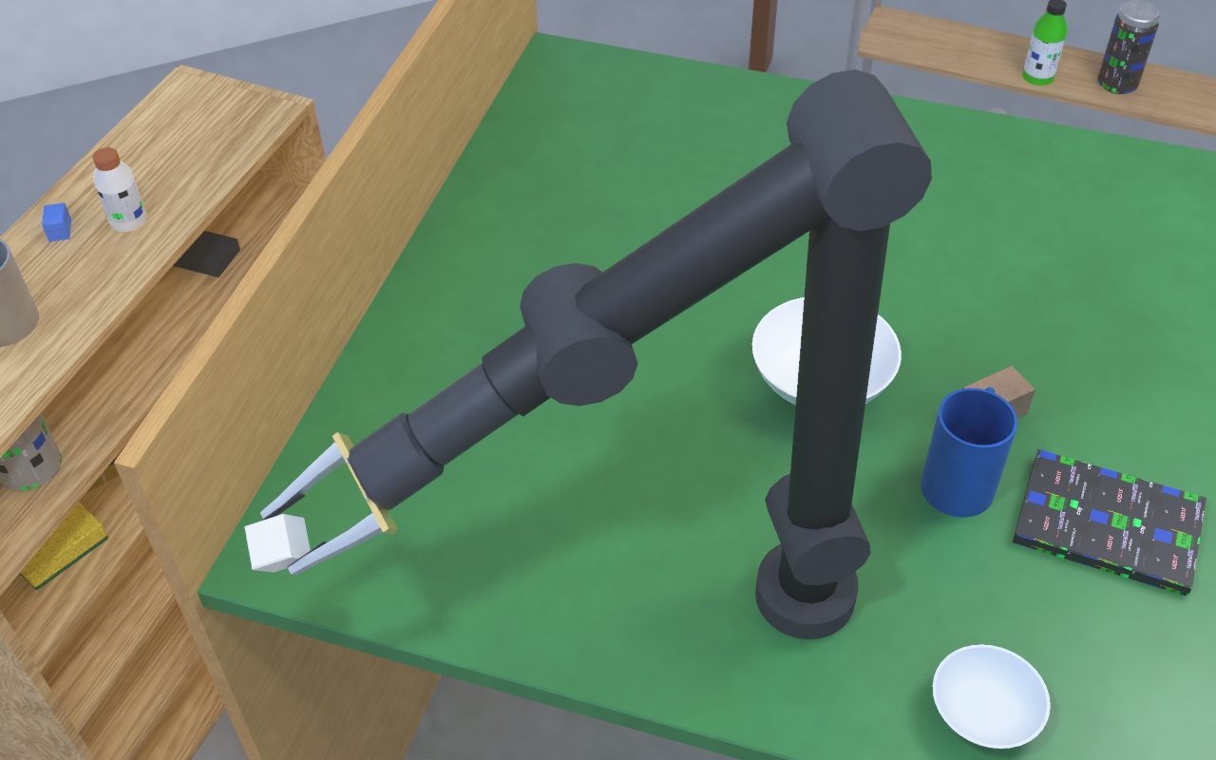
> Pick the nearer of the mug at pixel (963, 465) and the spot at pixel (919, 321).
The mug at pixel (963, 465) is closer to the camera.
> Of the two, the bowl at pixel (991, 696) and the cube at pixel (276, 542), which one is farther back?
The bowl is deeper.
> Range to the book at pixel (1111, 522)?
I'd estimate 1.4 m.
> depth check: the spot at pixel (1, 233) vs the spot at pixel (807, 593), which is farther
Probably the spot at pixel (1, 233).
> Q: distance between the spot at pixel (919, 321) and the cube at pixel (276, 542)?
Approximately 0.8 m.
> How much distance separates the camera from the spot at pixel (141, 656)?
2.1 m, roughly.
> depth from camera for the spot at pixel (1175, 579)
Depth: 1.4 m.
